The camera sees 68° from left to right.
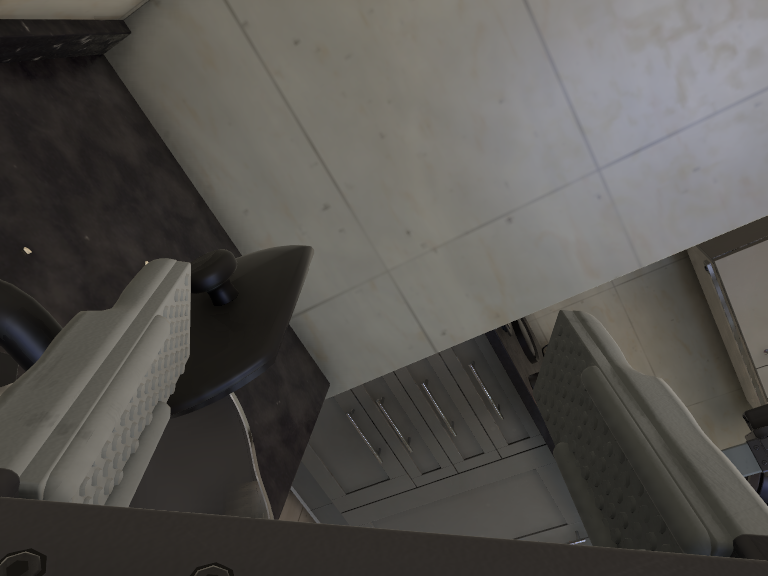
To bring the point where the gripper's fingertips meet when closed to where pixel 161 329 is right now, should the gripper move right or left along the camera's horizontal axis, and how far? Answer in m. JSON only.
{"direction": "left", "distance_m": 0.042}

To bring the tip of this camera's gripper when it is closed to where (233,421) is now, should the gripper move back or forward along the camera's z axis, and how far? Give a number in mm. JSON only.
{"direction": "forward", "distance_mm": 197}

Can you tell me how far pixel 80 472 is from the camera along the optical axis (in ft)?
0.265

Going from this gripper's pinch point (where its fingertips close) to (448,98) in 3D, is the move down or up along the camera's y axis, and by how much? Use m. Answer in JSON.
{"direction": "up", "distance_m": 0.239}

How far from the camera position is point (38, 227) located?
1.706 feet

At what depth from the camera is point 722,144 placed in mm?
669

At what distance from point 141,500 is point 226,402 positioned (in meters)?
0.105

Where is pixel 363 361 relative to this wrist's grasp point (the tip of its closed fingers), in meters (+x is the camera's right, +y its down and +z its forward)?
(-0.028, 0.099, 0.708)

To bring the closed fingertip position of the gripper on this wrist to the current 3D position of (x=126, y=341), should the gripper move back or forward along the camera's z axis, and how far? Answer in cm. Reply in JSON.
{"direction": "back", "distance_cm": 4.6}

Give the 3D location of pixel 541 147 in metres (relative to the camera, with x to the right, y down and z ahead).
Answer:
(0.192, -0.171, 0.698)

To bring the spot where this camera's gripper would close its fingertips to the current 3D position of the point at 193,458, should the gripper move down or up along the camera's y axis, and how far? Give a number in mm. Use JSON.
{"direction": "down", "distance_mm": 97}

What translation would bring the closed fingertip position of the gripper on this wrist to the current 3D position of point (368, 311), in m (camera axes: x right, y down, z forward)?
(-0.019, 0.022, 0.671)

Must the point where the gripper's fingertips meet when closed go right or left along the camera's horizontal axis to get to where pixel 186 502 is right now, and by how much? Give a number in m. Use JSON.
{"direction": "left", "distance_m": 0.121}

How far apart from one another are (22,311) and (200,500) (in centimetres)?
16.4

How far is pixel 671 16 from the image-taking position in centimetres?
62.2

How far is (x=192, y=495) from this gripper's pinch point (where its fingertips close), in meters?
0.265

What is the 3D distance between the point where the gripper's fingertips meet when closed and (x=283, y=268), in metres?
0.113

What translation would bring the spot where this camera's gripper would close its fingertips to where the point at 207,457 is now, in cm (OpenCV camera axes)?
(-10.8, 9.5, 20.8)

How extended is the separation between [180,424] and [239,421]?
0.049 m

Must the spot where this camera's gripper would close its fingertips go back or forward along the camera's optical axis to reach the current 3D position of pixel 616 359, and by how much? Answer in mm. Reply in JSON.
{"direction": "back", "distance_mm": 23}
